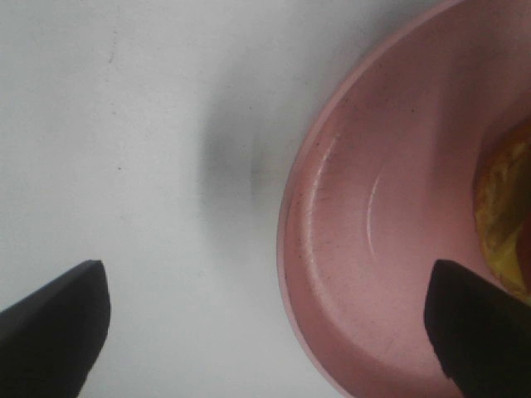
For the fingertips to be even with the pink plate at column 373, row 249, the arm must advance 6.9 centimeters.
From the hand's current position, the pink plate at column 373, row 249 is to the right.
